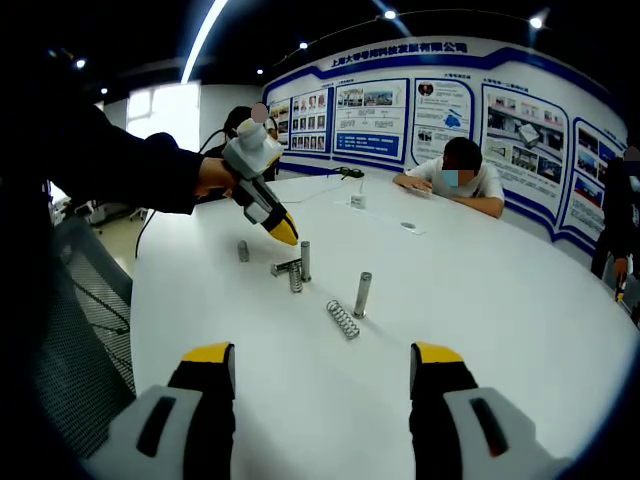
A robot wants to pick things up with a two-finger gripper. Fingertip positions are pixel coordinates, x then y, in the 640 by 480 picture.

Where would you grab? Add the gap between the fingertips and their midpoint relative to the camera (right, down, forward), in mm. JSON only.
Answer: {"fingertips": [[292, 256], [313, 273]], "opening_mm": 52, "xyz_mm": [-28, 23, 279]}

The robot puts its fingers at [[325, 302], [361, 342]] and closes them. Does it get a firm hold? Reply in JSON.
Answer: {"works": true}

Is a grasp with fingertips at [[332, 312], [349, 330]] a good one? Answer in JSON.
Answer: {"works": false, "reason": "too_narrow"}

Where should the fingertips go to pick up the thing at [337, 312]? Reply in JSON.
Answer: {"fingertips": [[324, 297], [363, 349]]}

